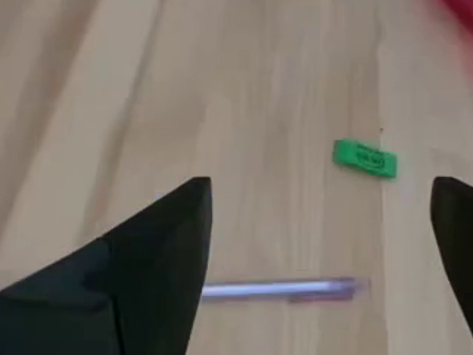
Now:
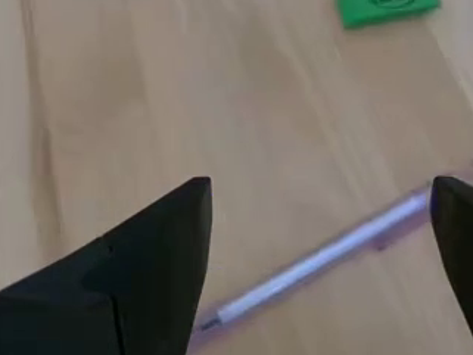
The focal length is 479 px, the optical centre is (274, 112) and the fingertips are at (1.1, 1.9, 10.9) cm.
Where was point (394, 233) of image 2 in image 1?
[304, 297]
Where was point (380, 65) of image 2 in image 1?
[343, 194]
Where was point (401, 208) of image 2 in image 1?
[316, 284]
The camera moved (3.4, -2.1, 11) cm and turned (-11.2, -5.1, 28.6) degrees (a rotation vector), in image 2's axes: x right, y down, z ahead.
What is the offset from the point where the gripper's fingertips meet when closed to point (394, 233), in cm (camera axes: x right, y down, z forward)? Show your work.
Same point in image 1: (304, 297)
Lens distortion: small
With the camera's turn undone = (304, 297) rotated by (11.2, 5.1, -28.6) degrees = (403, 156)
Shift in y = 156 − 233 = -77 px
Pixels from centre = 156 − 112 = 44 px
Depth = (focal length × move down − pixels from centre × move ahead) / shift = (479 × (-2.1) − 44 × 11) / (-77) = (-1005.9 − 484) / (-77) = -1489.9 / (-77) = 19.3 cm
Right of the camera = (x − centre x) × depth / focal length = (394 − 274) × 19.3 / 479 = 4.8 cm
Down from the camera = (y − centre y) × depth / focal length = (233 − 112) × 19.3 / 479 = 4.9 cm
From the fingertips = (right, down, depth) − fingertips = (4.8, 4.9, 19.3) − (1.1, 1.9, 10.9) = (3.7, 3.0, 8.4) cm
Between the fingers? no
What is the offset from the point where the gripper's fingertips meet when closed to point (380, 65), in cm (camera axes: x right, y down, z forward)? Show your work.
Same point in image 1: (343, 194)
Lens distortion: small
With the camera's turn undone = (343, 194) rotated by (11.2, 5.1, -28.6) degrees = (393, 50)
Shift in y = 50 − 65 = -15 px
Pixels from centre = 50 − 112 = -62 px
Depth = (focal length × move down − pixels from centre × move ahead) / shift = (479 × (-2.1) − (-62) × 11) / (-15) = (-1005.9 − (-682)) / (-15) = -323.9 / (-15) = 21.6 cm
Right of the camera = (x − centre x) × depth / focal length = (380 − 274) × 21.6 / 479 = 4.8 cm
Down from the camera = (y − centre y) × depth / focal length = (65 − 112) × 21.6 / 479 = -2.1 cm
From the fingertips = (right, down, depth) − fingertips = (4.8, -2.1, 21.6) − (1.1, 1.9, 10.9) = (3.7, -4.0, 10.7) cm
Between the fingers? no
